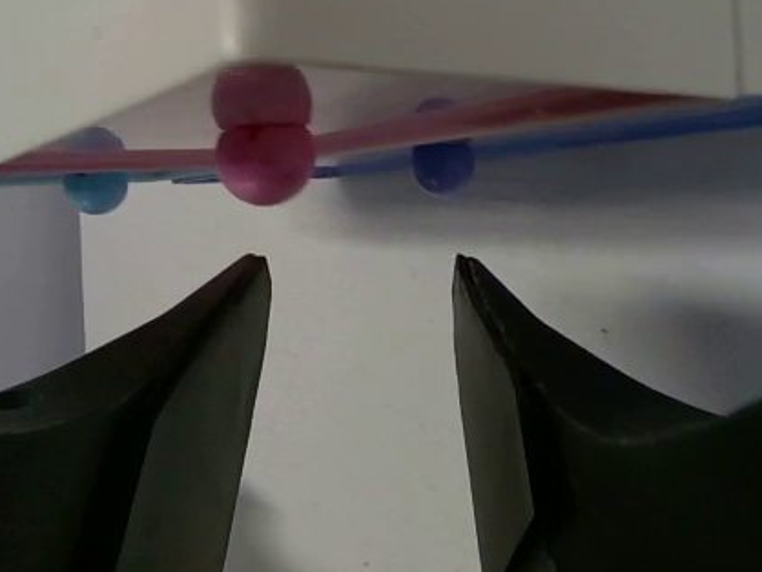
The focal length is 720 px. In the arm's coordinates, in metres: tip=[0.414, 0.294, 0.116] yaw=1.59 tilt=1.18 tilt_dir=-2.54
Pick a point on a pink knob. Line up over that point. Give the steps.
Pink knob: at (265, 159)
Spot straight below the gripper: (636, 254)
Error right in the image ≈ 0.006 m (as if seen from straight overhead; perspective puts the point's pixel left of the landing spot)
Error up in the image ≈ 0.023 m
Image right, in the arm's axes = (cos(yaw), sin(yaw)) = (cos(1.59), sin(1.59)) = (-0.019, 1.000)
Image up, in the arm's axes = (-sin(yaw), cos(yaw)) = (-1.000, -0.019)
Move = error right × image right + error up × image up = 0.006 × (-0.019, 1.000) + 0.023 × (-1.000, -0.019) = (-0.023, 0.006) m
Goal = tip + move = (0.414, 0.294) + (-0.023, 0.006) = (0.391, 0.300) m
Length of the move = √((-0.023)² + 0.006²) = 0.024 m
Lined up before the move (within 0.02 m)? 0.024 ≥ 0.02, so no
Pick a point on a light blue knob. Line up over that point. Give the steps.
Light blue knob: at (95, 188)
Spot straight below the gripper: (636, 254)
Error right in the image ≈ -0.107 m
Error up in the image ≈ 0.017 m
Image right, in the arm's axes = (cos(yaw), sin(yaw)) = (cos(1.59), sin(1.59)) = (-0.019, 1.000)
Image up, in the arm's axes = (-sin(yaw), cos(yaw)) = (-1.000, -0.019)
Move = error right × image right + error up × image up = -0.107 × (-0.019, 1.000) + 0.017 × (-1.000, -0.019) = (-0.015, -0.107) m
Goal = tip + move = (0.414, 0.294) + (-0.015, -0.107) = (0.399, 0.187) m
Length of the move = √((-0.015)² + (-0.107)²) = 0.108 m
Lined up before the move (within 0.02 m)? 0.108 ≥ 0.02, so no
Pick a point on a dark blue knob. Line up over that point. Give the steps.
Dark blue knob: at (440, 164)
Spot straight below the gripper: (636, 254)
Error right in the image ≈ -0.035 m
Error up in the image ≈ 0.026 m
Image right, in the arm's axes = (cos(yaw), sin(yaw)) = (cos(1.59), sin(1.59)) = (-0.019, 1.000)
Image up, in the arm's axes = (-sin(yaw), cos(yaw)) = (-1.000, -0.019)
Move = error right × image right + error up × image up = -0.035 × (-0.019, 1.000) + 0.026 × (-1.000, -0.019) = (-0.025, -0.035) m
Goal = tip + move = (0.414, 0.294) + (-0.025, -0.035) = (0.389, 0.259) m
Length of the move = √((-0.025)² + (-0.035)²) = 0.043 m
Lined up before the move (within 0.02 m)? 0.043 ≥ 0.02, so no
